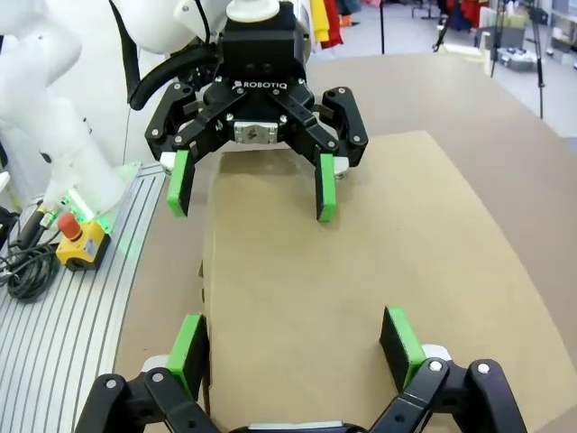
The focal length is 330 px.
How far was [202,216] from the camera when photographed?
360 millimetres

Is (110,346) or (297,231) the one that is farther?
(110,346)

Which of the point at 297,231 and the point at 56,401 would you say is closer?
the point at 297,231

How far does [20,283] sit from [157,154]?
21.58 inches

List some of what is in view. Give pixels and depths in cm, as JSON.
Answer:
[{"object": "lid", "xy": [315, 271], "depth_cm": 17.2}]

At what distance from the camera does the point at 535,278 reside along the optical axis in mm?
231

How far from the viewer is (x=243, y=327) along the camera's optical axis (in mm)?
149

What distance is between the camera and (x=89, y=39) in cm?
110.2

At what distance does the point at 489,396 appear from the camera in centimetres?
8.1

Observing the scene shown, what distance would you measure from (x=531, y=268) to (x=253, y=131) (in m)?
0.269

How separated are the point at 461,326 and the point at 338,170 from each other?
0.391 feet

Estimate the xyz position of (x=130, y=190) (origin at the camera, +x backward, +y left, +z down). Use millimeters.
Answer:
(-663, 351, -71)

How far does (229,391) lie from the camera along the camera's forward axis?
12.5 cm

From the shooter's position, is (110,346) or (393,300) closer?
(393,300)

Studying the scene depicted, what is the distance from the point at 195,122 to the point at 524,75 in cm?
349.5

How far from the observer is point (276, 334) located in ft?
0.476

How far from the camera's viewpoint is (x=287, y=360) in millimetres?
135

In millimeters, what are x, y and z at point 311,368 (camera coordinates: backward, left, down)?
(-131, -10, 62)
